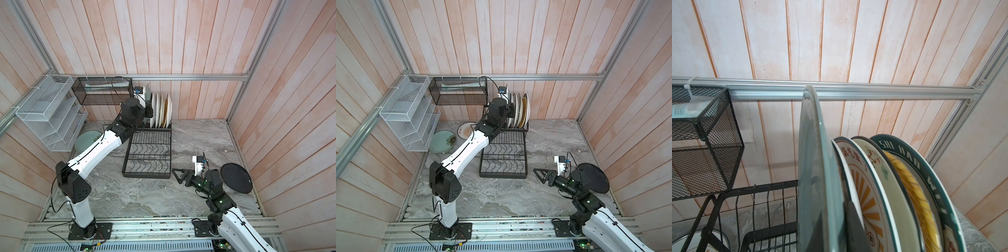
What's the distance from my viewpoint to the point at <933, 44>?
39.9 cm.
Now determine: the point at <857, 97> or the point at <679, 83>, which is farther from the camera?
The point at <857, 97>.
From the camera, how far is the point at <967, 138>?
56.2 cm.
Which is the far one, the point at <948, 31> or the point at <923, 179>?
The point at <948, 31>.
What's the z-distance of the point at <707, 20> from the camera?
24.0 cm.
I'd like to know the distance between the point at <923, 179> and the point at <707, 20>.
39.1 cm.
